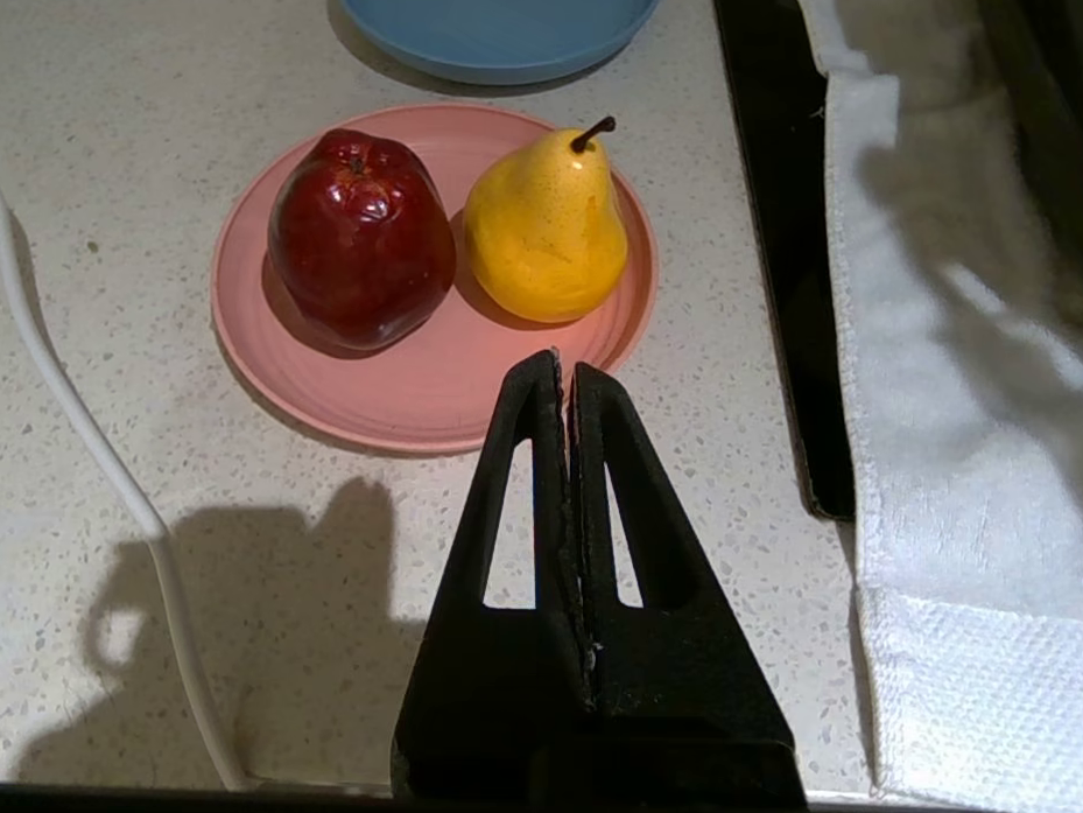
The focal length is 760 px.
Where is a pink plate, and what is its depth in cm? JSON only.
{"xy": [423, 394], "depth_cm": 31.6}
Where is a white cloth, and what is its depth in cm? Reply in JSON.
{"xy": [1017, 509], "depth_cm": 29.4}
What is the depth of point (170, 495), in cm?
29.7
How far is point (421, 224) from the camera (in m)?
0.28
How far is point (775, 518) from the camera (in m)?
0.30
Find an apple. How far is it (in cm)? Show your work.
Position in the image: (357, 235)
Opposite edges: (287, 182), (439, 303)
Apparent span = √((439 - 287)² + (303 - 182)²) = 194 px
True span ≈ 7.1 cm
Distance from the camera = focal length · true span / apparent span = 760 · 7.1 / 194 = 27.8 cm
